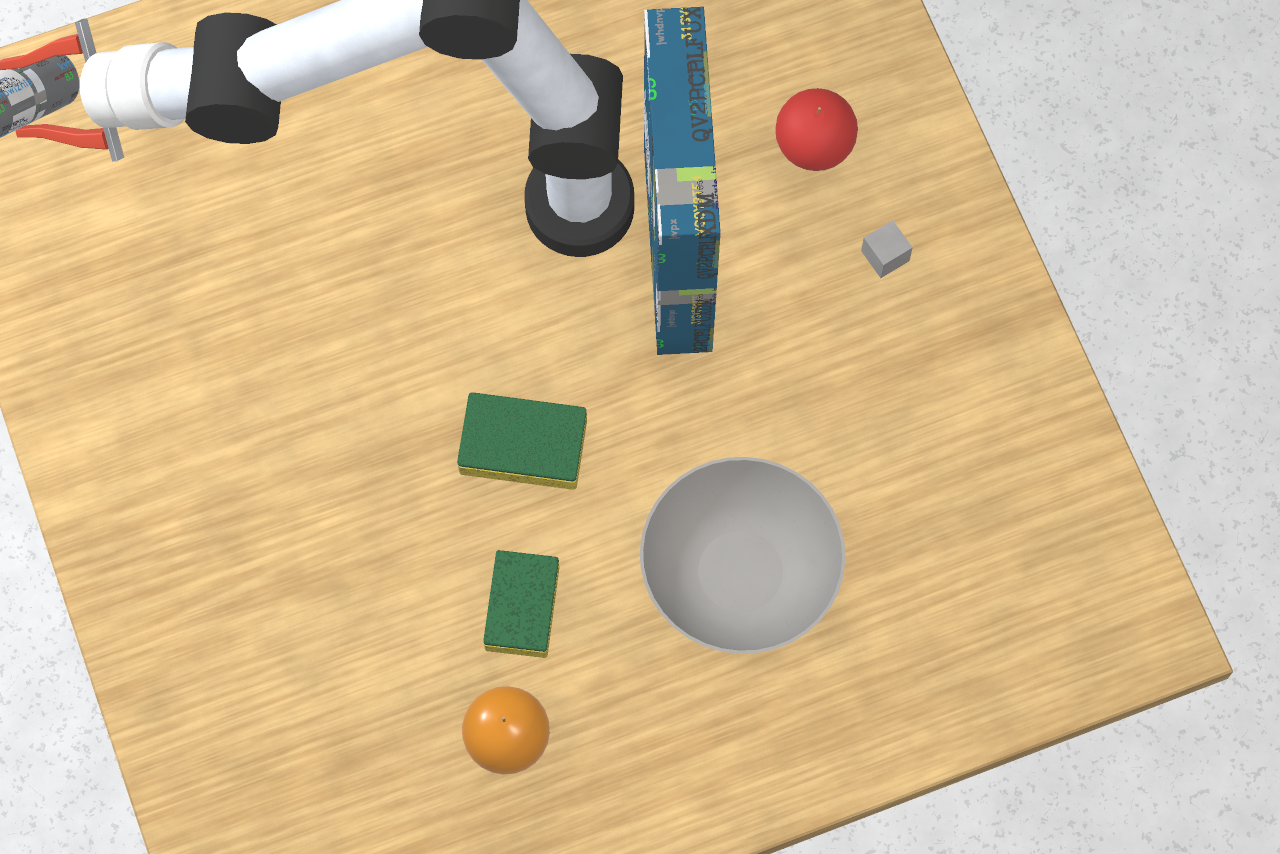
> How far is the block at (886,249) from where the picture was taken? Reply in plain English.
The image puts the block at (886,249) at a depth of 2.7 meters.
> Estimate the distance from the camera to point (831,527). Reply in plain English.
From where the picture was taken, point (831,527) is about 2.6 meters away.
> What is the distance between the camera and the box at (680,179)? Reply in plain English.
The depth at the box at (680,179) is 2.4 meters.
